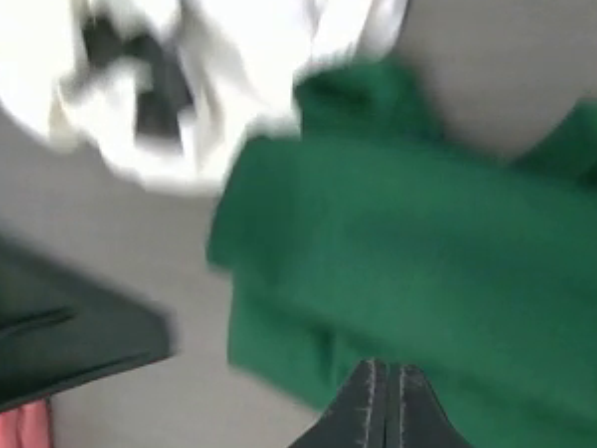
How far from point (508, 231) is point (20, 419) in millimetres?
406

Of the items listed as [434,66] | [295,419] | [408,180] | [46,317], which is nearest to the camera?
[46,317]

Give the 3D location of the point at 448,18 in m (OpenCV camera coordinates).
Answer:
(0.073, -0.099, 0.378)

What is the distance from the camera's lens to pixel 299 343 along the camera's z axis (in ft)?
1.16

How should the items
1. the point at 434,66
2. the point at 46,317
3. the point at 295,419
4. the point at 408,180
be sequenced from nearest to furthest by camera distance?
1. the point at 46,317
2. the point at 408,180
3. the point at 434,66
4. the point at 295,419

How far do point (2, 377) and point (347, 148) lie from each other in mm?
161

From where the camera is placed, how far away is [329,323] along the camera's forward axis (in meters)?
0.33

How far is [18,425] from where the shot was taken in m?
0.56

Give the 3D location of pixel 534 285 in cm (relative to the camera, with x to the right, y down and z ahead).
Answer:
(8.5, 2.2, 27.2)

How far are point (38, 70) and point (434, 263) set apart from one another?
1.008 ft

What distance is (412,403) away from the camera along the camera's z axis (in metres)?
0.11

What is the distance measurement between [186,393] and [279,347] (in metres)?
0.14

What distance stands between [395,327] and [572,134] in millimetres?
117

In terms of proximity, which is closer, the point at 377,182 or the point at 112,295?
the point at 112,295

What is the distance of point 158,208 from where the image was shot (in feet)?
1.66

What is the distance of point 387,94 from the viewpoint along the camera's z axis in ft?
1.18

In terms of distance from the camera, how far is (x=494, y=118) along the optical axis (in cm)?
35.9

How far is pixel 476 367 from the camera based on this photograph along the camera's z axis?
0.906ft

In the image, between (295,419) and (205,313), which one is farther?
(205,313)

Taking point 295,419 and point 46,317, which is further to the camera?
point 295,419

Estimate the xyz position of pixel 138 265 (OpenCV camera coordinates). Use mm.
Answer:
(-101, 28, 516)

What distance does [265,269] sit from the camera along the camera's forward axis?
34.5cm

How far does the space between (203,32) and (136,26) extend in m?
0.04
